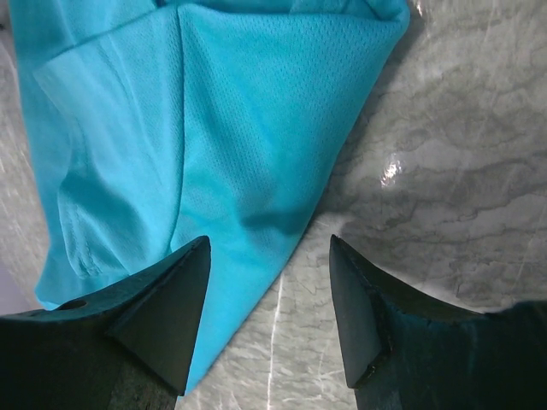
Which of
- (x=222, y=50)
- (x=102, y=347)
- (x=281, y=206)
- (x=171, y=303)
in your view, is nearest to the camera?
(x=102, y=347)

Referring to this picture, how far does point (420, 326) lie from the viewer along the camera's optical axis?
2.04 inches

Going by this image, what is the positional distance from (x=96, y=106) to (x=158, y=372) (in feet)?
0.516

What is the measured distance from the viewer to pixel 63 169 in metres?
0.249

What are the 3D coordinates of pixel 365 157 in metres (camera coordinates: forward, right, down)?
(0.127, 0.032, -0.017)

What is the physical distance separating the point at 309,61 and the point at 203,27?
0.048m

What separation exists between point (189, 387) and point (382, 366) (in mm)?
315

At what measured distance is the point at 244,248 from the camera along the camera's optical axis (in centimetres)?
16.8

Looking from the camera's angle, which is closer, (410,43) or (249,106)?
(410,43)

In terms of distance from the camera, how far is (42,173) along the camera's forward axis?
0.271 metres

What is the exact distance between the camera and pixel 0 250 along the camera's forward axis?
1.896 feet

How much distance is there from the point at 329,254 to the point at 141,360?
9.3 cm

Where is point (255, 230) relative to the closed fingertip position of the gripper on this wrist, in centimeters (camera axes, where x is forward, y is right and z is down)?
(0.9, -0.6, -0.6)

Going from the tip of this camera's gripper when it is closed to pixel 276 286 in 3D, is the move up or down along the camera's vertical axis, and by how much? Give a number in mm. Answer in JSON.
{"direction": "down", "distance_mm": 29}

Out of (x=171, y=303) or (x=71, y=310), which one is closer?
(x=71, y=310)

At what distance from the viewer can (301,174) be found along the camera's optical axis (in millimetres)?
133

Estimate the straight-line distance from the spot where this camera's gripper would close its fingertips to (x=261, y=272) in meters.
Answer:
0.031

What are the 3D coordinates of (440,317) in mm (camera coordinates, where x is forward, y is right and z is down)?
(63, 30, 22)

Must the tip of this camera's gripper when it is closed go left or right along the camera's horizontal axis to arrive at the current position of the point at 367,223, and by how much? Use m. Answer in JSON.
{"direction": "right", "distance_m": 0.042}

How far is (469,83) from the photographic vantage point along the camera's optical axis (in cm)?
9.8

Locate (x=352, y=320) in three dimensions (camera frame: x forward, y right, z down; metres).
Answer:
(0.098, 0.021, 0.034)

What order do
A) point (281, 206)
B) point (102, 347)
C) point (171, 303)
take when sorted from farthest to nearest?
point (281, 206), point (171, 303), point (102, 347)

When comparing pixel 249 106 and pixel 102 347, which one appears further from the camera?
pixel 249 106

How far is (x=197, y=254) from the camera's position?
0.413ft

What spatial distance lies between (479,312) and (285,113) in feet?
0.350

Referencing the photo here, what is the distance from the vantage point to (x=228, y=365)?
0.270m

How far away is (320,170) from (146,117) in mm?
90
